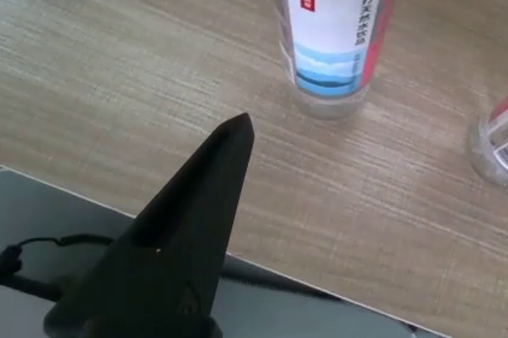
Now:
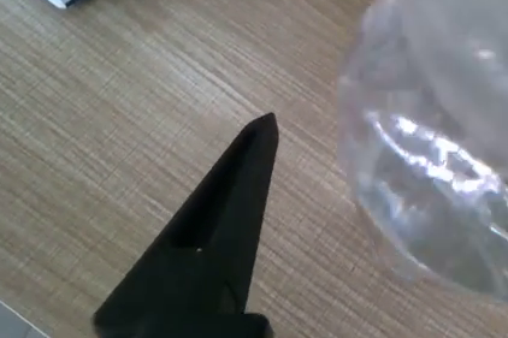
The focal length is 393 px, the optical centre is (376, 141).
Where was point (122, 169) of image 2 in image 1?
[103, 84]
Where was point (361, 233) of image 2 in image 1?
[288, 94]
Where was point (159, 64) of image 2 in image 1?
[110, 8]
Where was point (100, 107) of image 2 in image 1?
[75, 46]
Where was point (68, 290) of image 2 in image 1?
[89, 168]
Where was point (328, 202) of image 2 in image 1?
[259, 78]
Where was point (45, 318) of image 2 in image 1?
[78, 187]
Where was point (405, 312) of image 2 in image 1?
[330, 138]
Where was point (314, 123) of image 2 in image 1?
[237, 27]
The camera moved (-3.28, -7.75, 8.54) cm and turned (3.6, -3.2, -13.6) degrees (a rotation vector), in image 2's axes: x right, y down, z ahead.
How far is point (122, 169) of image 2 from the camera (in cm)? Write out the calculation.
Match in image 1: (103, 84)
Lens distortion: small
Without the rotation = (103, 84) rotated by (-3.6, 3.2, 13.6) degrees = (154, 53)
Shift in y = 53 − 169 = -116 px
Pixels from centre = 53 − 141 = -88 px
Depth = (focal length × move down − pixels from centre × move ahead) ÷ shift = (393 × (-7.75) − (-88) × 8.54) ÷ (-116) = (-3045.75 − (-751.52)) ÷ (-116) = -2294.23 ÷ (-116) = 19.8 cm
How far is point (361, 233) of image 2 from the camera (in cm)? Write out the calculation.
Match in image 1: (288, 94)
Lens distortion: small
Without the rotation = (288, 94) rotated by (-3.6, 3.2, 13.6) degrees = (321, 103)
Shift in y = 103 − 233 = -130 px
Pixels from centre = 103 − 141 = -38 px
Depth = (focal length × move down − pixels from centre × move ahead) ÷ shift = (393 × (-7.75) − (-38) × 8.54) ÷ (-130) = (-3045.75 − (-324.52)) ÷ (-130) = -2721.23 ÷ (-130) = 20.9 cm
